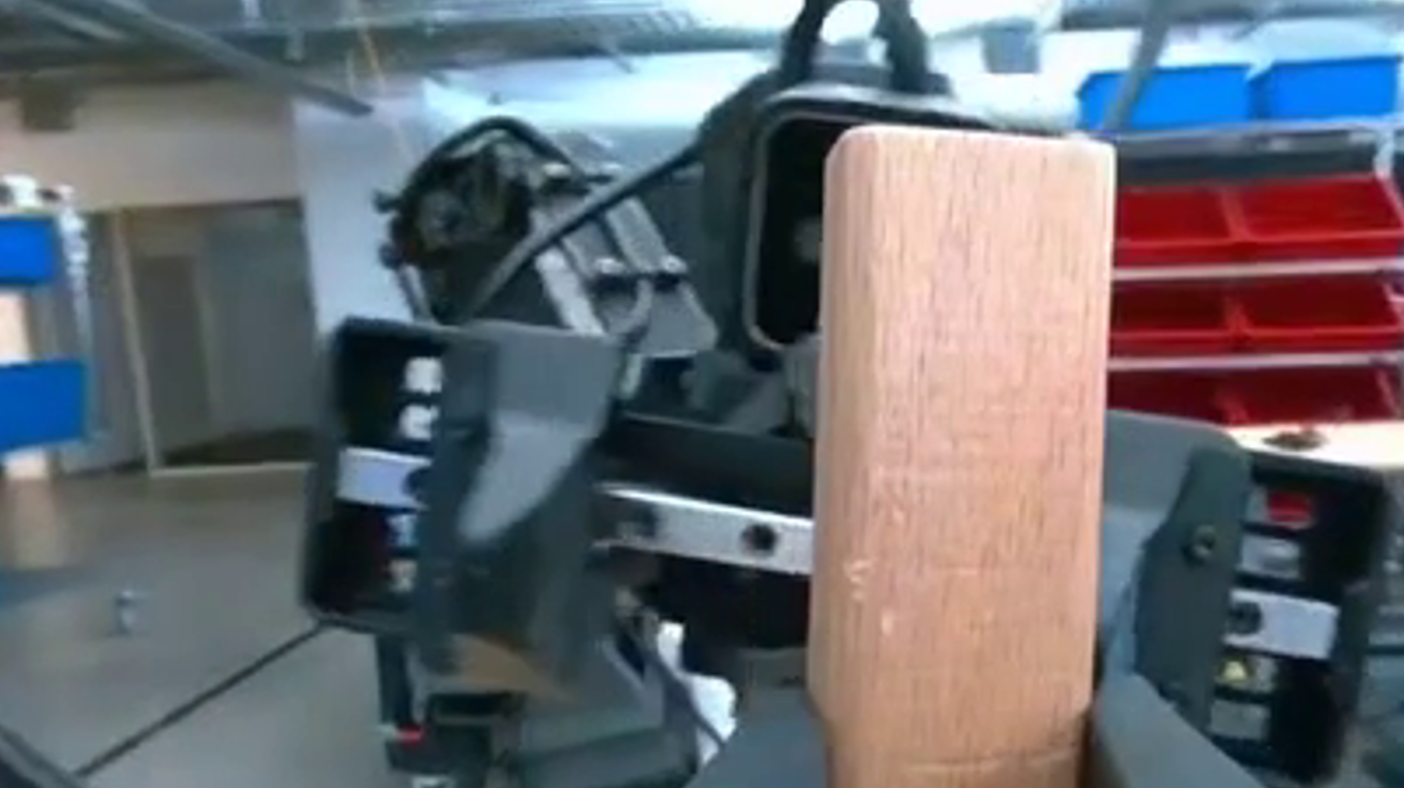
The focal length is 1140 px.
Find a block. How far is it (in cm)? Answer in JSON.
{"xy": [961, 555], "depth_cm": 9.7}
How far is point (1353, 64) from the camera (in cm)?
366.2
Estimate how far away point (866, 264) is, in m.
0.095
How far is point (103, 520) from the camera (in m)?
5.048
